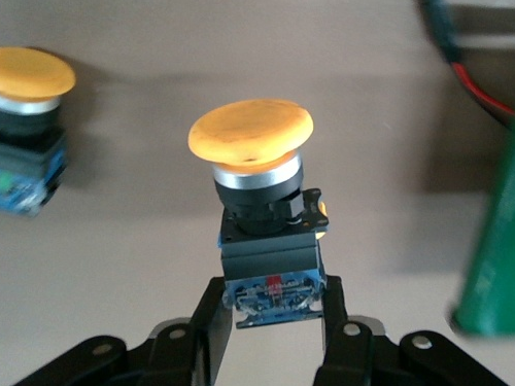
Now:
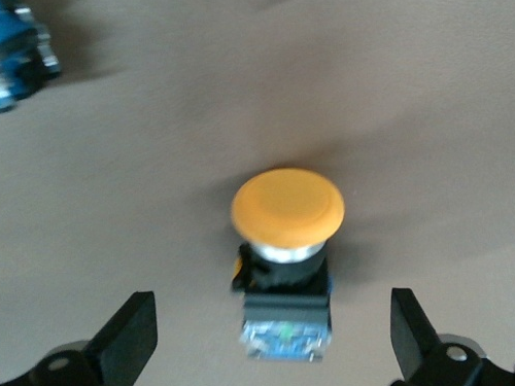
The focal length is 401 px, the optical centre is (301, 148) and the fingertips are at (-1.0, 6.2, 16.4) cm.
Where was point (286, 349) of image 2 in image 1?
[3, 200]
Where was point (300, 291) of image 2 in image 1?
[20, 145]
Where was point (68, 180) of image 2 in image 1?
out of view
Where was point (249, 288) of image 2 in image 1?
out of view
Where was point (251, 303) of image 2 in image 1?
out of view
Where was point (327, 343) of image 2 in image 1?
[39, 199]
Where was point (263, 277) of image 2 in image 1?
out of view
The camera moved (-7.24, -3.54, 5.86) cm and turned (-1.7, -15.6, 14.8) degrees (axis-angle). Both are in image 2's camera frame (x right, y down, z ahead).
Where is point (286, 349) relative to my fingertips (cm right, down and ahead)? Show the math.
In image 1: (3, 200)
Lens distortion: small
Without the rotation = (3, 200) rotated by (1.7, 15.6, -14.8) degrees = (164, 233)
Parallax in x = 164 - 286 = -122 px
Pixels from centre = 164 - 301 = -137 px
Depth = (focal length · move right - pixels from centre · move ahead) / parallax = (401 · (-7.24) - (-137) · 5.86) / (-122) = (-2903.24 - (-802.82)) / (-122) = -2100.42 / (-122) = 17.2 cm
Right of the camera = (x - centre x) · depth / focal length = (286 - 301) · 17.2 / 401 = -0.6 cm
Down from the camera = (y - centre y) · depth / focal length = (349 - 148) · 17.2 / 401 = 8.6 cm
From the fingertips = (right, down, depth) - fingertips = (-0.6, 8.6, 17.2) - (-1.0, 6.2, 16.4) = (0.4, 2.4, 0.8) cm
Between the fingers? no
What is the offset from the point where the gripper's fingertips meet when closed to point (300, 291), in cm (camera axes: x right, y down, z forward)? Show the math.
In image 1: (20, 145)
Lens distortion: small
Without the rotation = (20, 145) rotated by (1.7, 15.6, -14.8) degrees = (165, 184)
Parallax in x = 165 - 300 = -135 px
Pixels from centre = 165 - 301 = -136 px
Depth = (focal length · move right - pixels from centre · move ahead) / parallax = (401 · (-7.24) - (-136) · 5.86) / (-135) = (-2903.24 - (-796.96)) / (-135) = -2106.28 / (-135) = 15.6 cm
Right of the camera = (x - centre x) · depth / focal length = (300 - 301) · 15.6 / 401 = 0.0 cm
Down from the camera = (y - centre y) · depth / focal length = (291 - 148) · 15.6 / 401 = 5.6 cm
From the fingertips = (right, down, depth) - fingertips = (0.0, 5.6, 15.6) - (-1.0, 6.2, 16.4) = (1.0, -0.6, -0.8) cm
Between the fingers? yes
